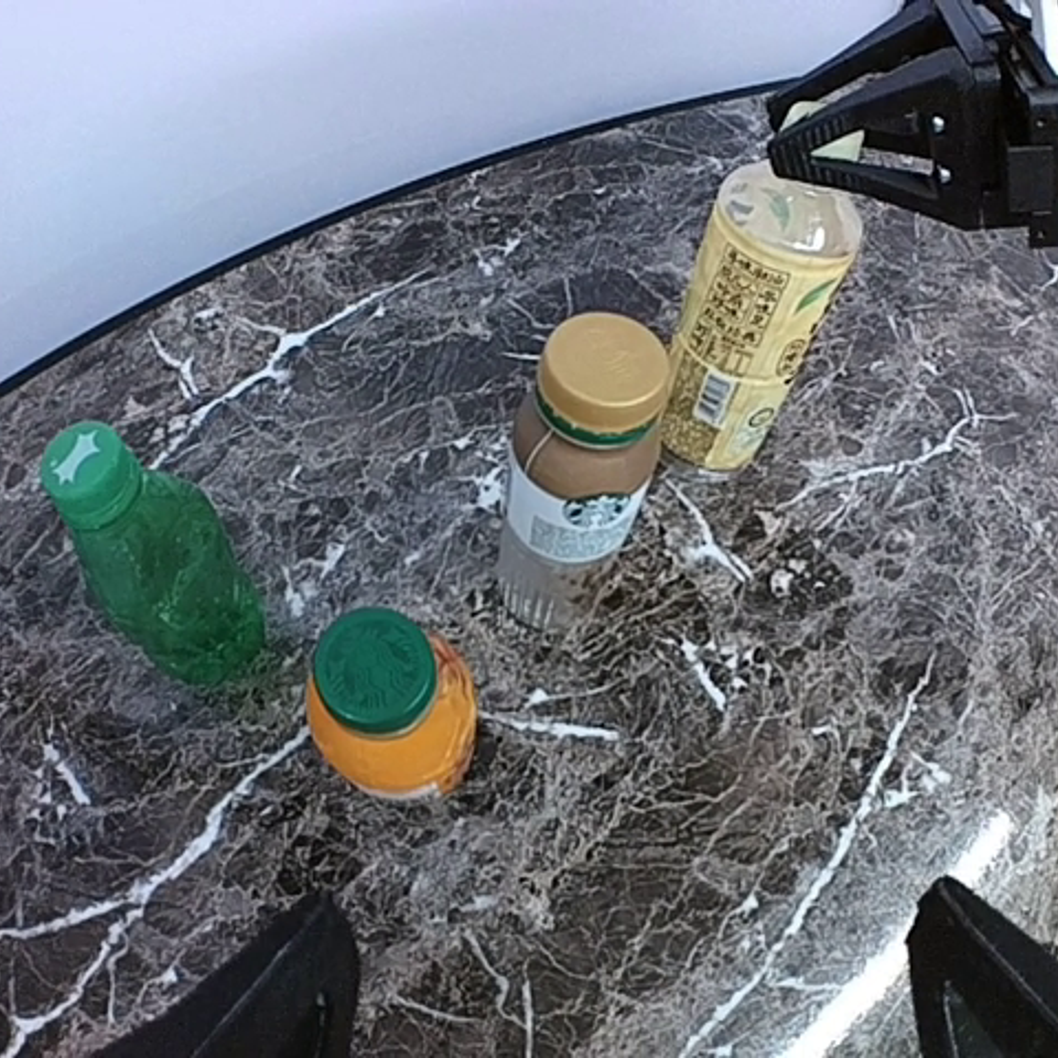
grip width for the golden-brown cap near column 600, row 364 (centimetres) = 3.9
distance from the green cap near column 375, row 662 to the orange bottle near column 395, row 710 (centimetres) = 1.7
